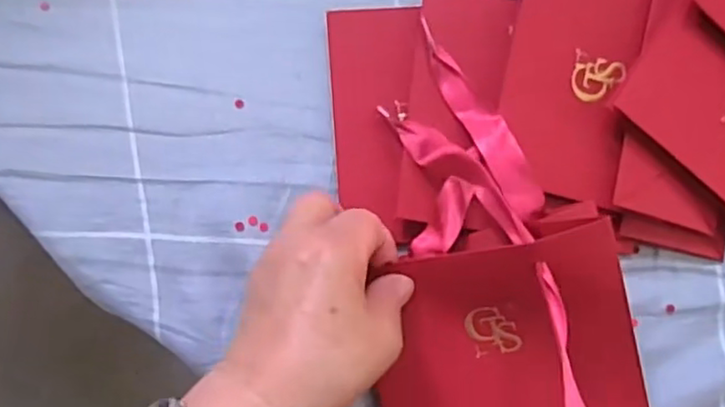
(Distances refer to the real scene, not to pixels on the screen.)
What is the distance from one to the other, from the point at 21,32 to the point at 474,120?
27.0 cm

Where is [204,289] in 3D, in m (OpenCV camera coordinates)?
(-0.090, 0.050, 0.375)

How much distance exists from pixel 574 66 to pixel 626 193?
0.078 m

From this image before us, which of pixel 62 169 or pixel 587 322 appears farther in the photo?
pixel 62 169

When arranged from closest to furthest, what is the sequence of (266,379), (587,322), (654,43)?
(266,379)
(587,322)
(654,43)

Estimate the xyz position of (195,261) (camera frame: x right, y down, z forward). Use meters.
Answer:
(-0.096, 0.034, 0.377)

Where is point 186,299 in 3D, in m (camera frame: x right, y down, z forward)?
(-0.100, 0.055, 0.374)

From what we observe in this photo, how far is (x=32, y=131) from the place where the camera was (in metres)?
0.388

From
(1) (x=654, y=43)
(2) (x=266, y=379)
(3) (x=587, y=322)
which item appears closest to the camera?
(2) (x=266, y=379)

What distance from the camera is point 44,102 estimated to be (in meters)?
0.391

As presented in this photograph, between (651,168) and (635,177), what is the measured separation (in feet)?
0.038

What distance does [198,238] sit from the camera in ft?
1.244

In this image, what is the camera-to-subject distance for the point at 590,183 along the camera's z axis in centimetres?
36.3

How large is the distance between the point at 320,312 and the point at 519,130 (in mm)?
156

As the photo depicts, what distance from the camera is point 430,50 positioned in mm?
378

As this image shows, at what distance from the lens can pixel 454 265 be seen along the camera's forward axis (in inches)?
13.72

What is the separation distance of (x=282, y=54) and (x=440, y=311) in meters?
0.179

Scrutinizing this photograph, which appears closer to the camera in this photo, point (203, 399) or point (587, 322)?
point (203, 399)

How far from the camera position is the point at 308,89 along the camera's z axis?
0.397m

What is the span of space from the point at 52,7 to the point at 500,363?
33.5 cm

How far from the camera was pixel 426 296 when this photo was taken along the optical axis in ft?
1.166

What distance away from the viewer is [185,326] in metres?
0.372

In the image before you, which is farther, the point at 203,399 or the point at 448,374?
the point at 448,374
